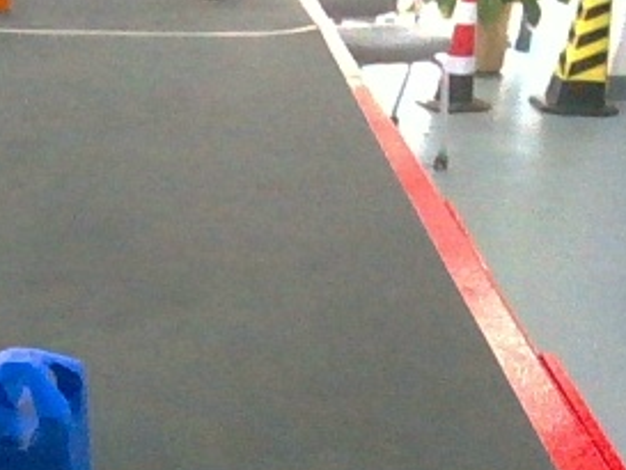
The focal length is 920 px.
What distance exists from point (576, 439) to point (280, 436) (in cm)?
16.0

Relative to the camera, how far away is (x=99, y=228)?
0.74 meters

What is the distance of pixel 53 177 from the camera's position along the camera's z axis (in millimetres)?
847

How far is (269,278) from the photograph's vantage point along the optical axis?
26.58 inches

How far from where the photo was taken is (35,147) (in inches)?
36.25

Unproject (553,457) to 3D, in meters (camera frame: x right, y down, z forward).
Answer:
(0.125, 0.117, 0.488)

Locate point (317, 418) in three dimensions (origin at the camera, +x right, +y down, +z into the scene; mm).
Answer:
(3, 101, 503)

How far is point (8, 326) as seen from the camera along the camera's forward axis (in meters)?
0.57

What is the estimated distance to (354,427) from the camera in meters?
0.50

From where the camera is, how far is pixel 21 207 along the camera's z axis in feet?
2.54

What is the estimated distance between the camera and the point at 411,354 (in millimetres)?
584

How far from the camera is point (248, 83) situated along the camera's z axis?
1.18 m

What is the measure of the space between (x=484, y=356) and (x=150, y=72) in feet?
2.48

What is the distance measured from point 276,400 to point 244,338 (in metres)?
0.08

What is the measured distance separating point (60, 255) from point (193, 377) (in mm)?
206

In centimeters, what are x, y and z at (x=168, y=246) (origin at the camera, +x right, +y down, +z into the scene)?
(-11.3, 0.9, 71.7)
